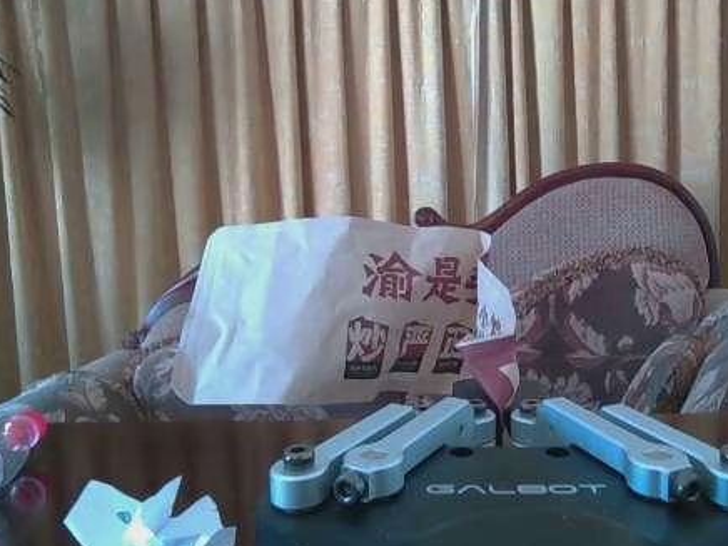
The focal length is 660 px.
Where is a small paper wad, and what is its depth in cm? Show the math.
Position in the image: (126, 531)
Edges: (69, 529), (221, 523)
Span in pixels = √((221 - 69)² + (529 - 523)²) = 152 px
True span ≈ 10.1 cm
Depth = focal length × true span / span in pixels = 660 × 10.1 / 152 = 43.9 cm
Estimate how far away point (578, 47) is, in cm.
237.4
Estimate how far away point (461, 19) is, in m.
2.332
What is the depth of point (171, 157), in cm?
243.1
